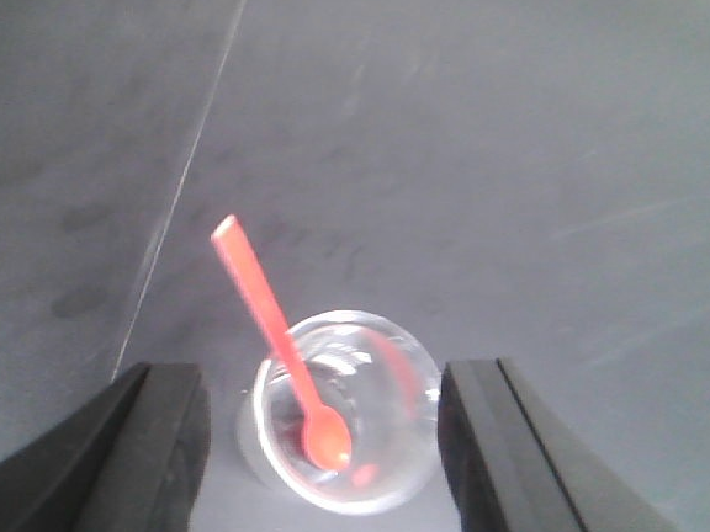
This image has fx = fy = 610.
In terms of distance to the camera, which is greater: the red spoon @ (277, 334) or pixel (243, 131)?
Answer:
pixel (243, 131)
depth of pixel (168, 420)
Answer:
~92 millimeters
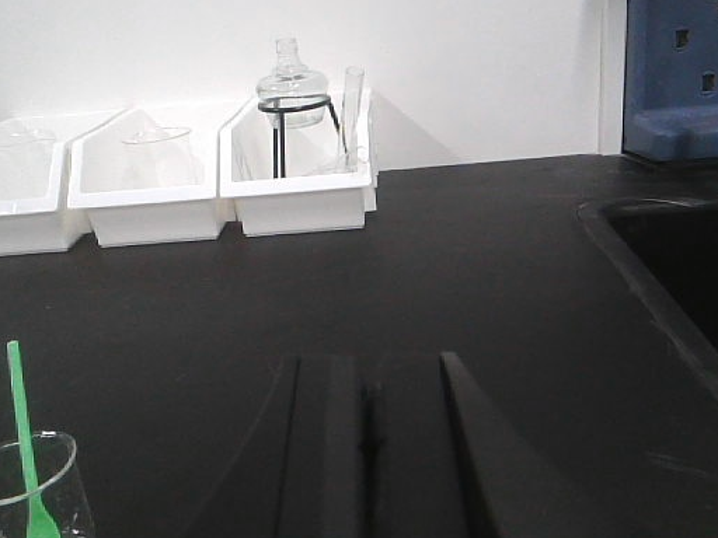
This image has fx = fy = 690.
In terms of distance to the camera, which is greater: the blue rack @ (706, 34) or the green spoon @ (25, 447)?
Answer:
the blue rack
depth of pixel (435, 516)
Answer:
~80 millimeters
